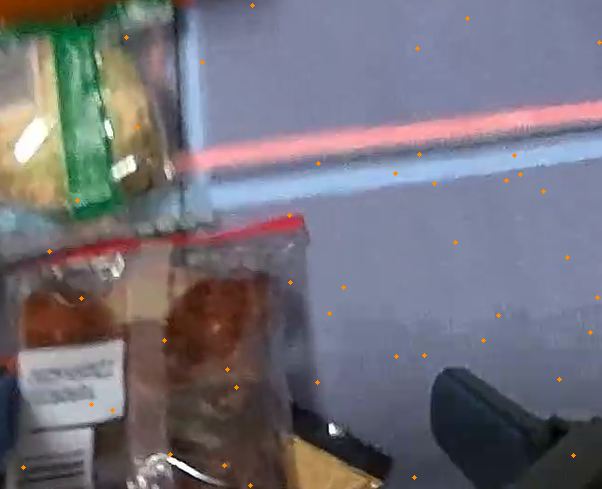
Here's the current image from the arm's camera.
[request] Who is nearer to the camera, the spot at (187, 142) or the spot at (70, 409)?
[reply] the spot at (70, 409)
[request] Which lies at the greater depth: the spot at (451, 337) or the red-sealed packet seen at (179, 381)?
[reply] the spot at (451, 337)
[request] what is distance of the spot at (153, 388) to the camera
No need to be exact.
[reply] 0.13 m
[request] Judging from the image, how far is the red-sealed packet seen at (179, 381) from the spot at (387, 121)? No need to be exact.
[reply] 0.10 m
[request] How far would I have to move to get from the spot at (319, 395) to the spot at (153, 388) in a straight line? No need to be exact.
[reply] 0.06 m
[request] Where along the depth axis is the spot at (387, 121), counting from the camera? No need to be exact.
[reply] 0.19 m
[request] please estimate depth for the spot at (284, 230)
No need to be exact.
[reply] 0.19 m
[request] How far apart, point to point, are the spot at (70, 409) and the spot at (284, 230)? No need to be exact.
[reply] 0.08 m
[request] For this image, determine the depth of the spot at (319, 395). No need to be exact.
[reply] 0.18 m
